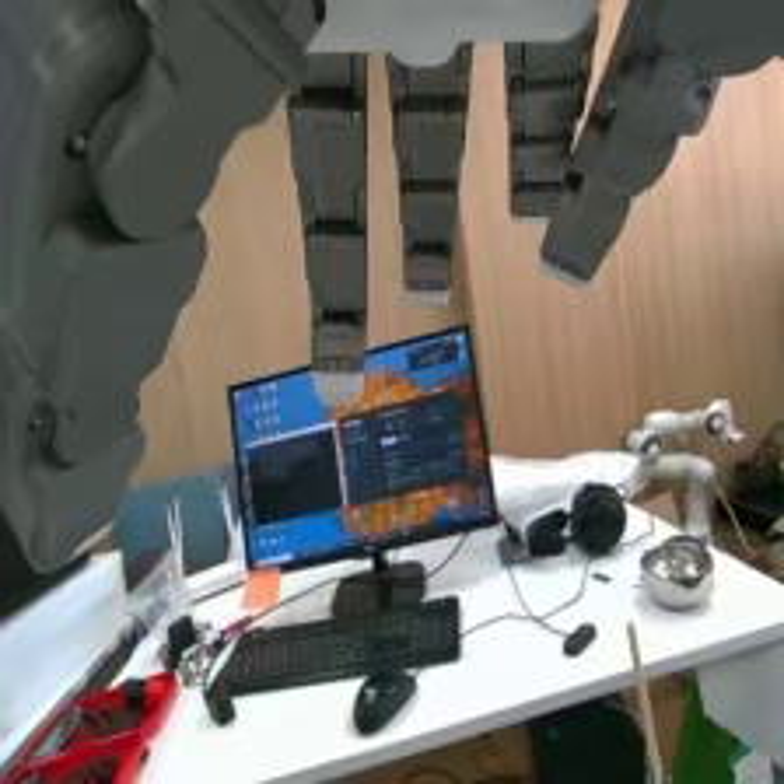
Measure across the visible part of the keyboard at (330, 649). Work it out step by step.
Actual span ≈ 42.7 cm
Endpoints: (224, 667), (458, 628)
Span in pixels = √((458 − 224)² + (667 − 628)²) = 237 px
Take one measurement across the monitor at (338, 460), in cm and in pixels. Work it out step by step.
Actual span ≈ 52.5 cm
Endpoints: (240, 485), (481, 425)
Span in pixels = √((481 − 240)² + (485 − 425)²) = 248 px
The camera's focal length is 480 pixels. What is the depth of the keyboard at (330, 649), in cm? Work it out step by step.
Distance = focal length × actual span ÷ span in pixels = 480 × 42.7 ÷ 237 = 86.5 cm
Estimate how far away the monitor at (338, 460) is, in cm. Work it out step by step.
Distance = focal length × actual span ÷ span in pixels = 480 × 52.5 ÷ 248 = 101.6 cm
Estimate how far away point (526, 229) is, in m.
2.525
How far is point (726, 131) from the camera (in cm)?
263.1
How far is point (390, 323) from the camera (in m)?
2.597
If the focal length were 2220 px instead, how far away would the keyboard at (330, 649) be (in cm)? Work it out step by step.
Distance = focal length × actual span ÷ span in pixels = 2220 × 42.7 ÷ 237 = 400.0 cm
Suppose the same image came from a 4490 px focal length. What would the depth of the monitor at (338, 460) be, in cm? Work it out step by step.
Distance = focal length × actual span ÷ span in pixels = 4490 × 52.5 ÷ 248 = 950.5 cm
